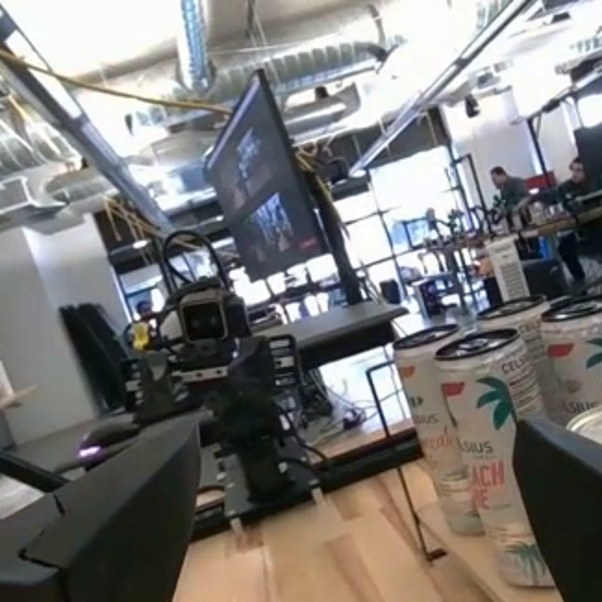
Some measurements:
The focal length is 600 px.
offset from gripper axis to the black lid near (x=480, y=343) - Right 9.5 centimetres, then down 8.1 centimetres
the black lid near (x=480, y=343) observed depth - 37.8 centimetres
